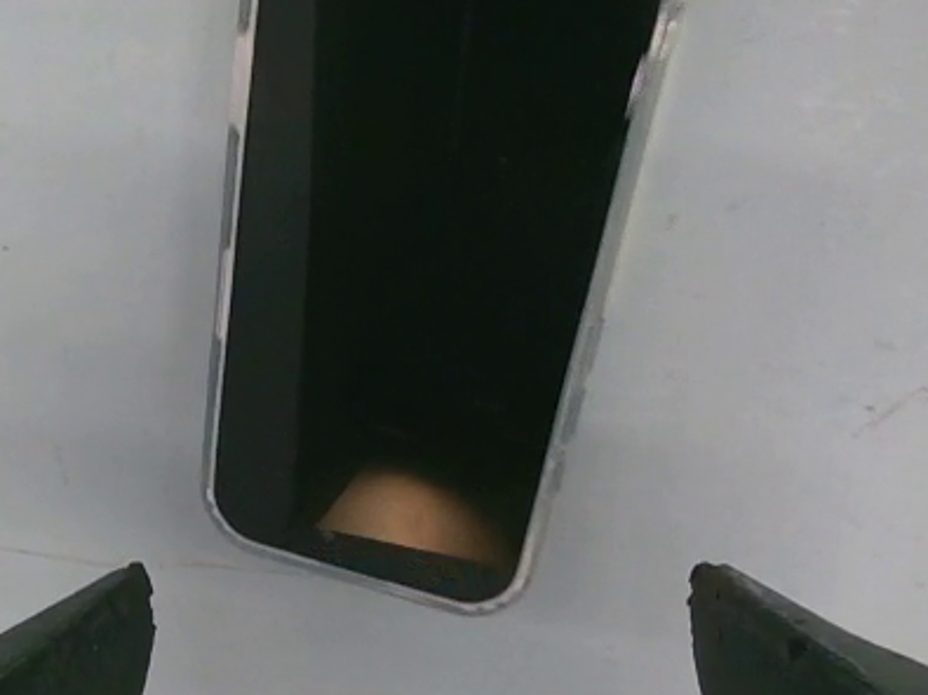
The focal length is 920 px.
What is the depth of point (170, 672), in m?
0.241
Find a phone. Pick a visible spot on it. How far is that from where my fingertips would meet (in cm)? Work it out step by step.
Where the fingertips would meet: pixel (419, 574), depth ≈ 14.9 cm
Phone: pixel (452, 57), depth ≈ 15.8 cm
Forward = object depth - fingertip depth = 15.8 - 14.9 = 0.9 cm
Right of the fingertips ≈ 0.6 cm
Down from the fingertips ≈ -8.8 cm
Total distance = √(forward² + right² + down²) = √(0.9² + 0.6² + (-8.8)²) = 8.9 cm
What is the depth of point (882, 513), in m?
0.178
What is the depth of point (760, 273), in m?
0.166
